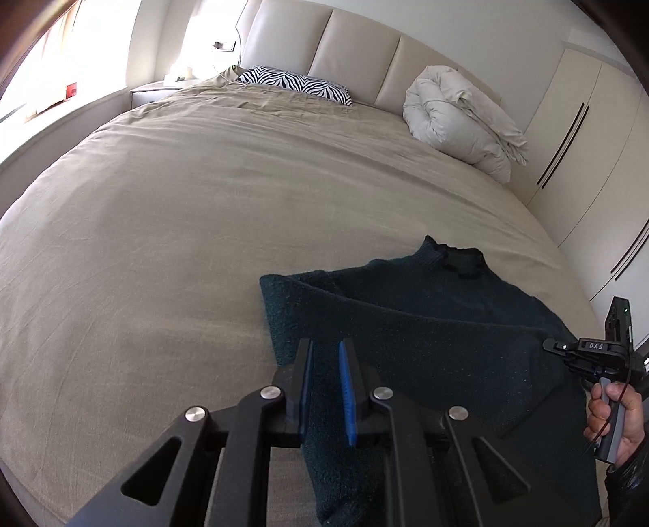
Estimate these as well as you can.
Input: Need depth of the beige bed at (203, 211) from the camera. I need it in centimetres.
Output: 21.9
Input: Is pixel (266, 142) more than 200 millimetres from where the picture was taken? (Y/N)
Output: Y
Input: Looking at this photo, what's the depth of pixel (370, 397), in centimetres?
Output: 7.6
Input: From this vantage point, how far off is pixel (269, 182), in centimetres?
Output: 29.1
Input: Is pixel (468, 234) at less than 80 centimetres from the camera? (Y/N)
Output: Y
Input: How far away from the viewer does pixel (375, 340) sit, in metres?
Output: 0.176
